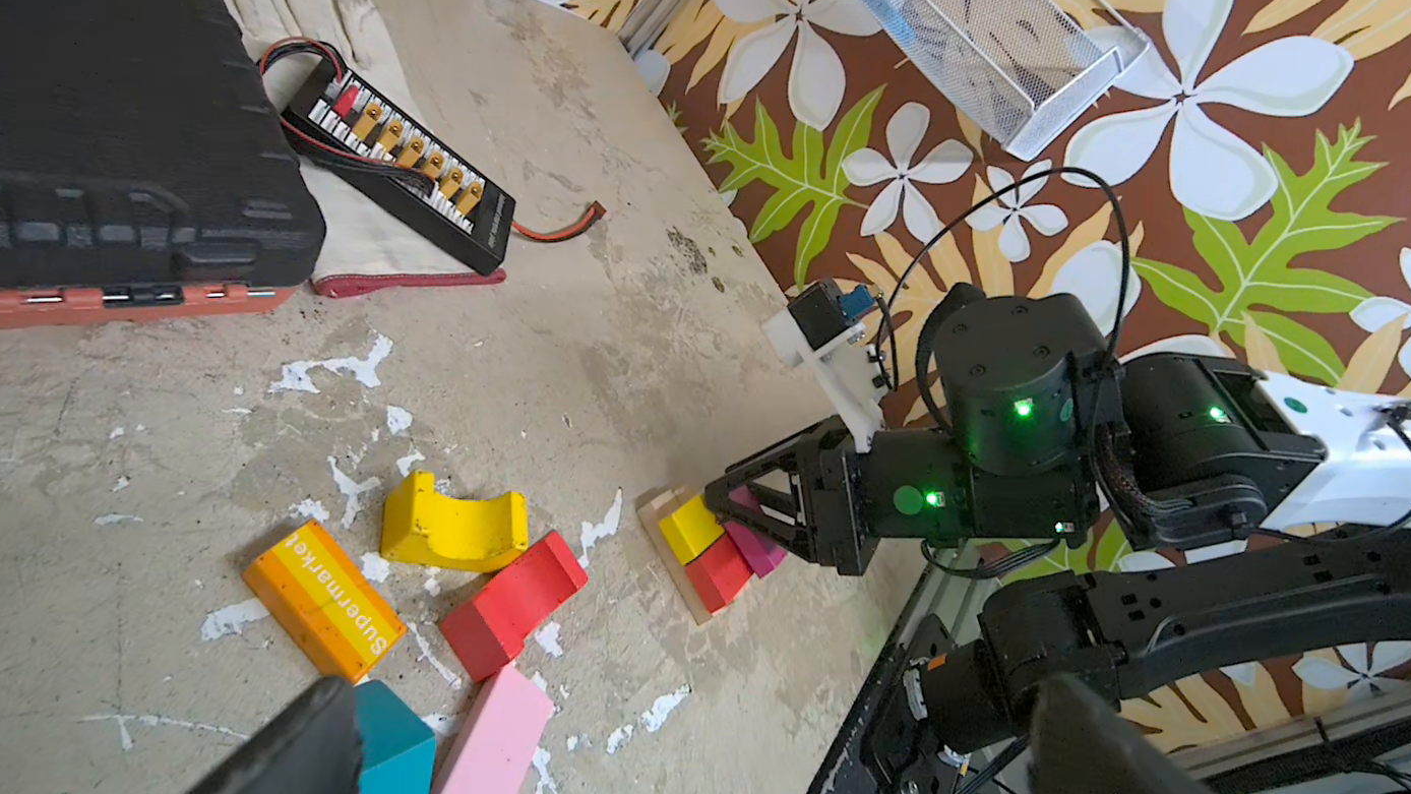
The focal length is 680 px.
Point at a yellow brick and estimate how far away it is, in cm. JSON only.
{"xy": [344, 625], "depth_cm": 26.3}
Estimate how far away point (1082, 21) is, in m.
0.685
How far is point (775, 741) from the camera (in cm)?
41.0
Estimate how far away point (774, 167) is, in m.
0.884
